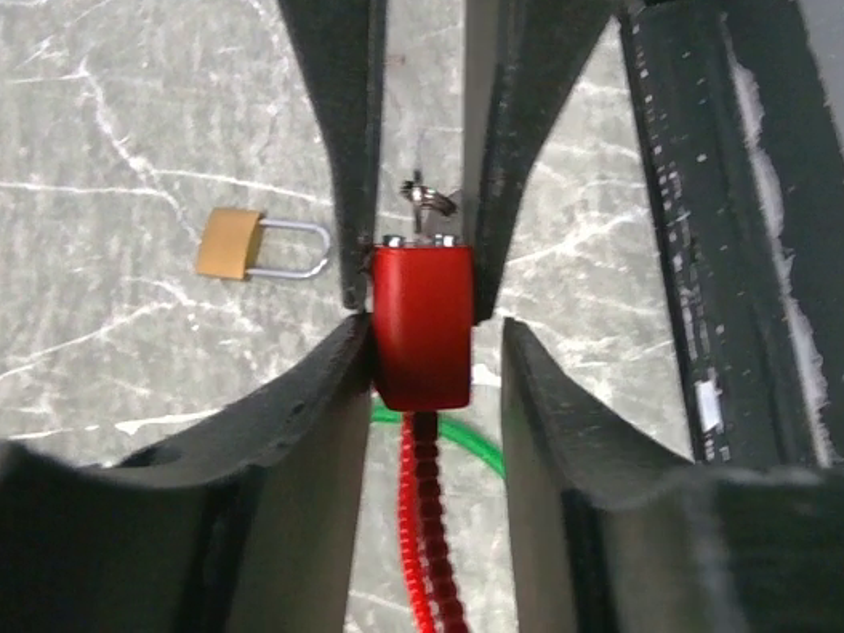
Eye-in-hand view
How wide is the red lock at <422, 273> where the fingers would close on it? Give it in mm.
18
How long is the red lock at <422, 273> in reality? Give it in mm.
31
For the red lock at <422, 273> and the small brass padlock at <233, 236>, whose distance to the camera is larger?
small brass padlock
